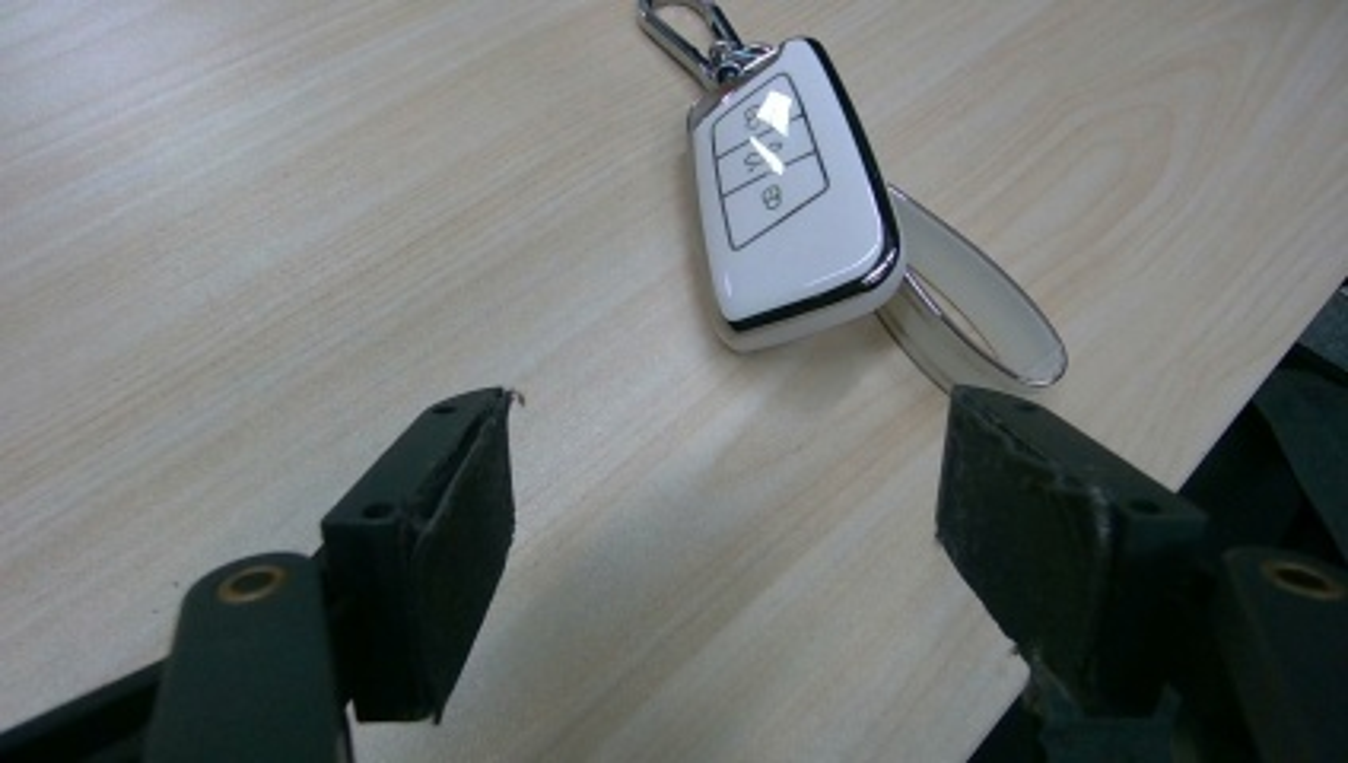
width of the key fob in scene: 0.037 meters
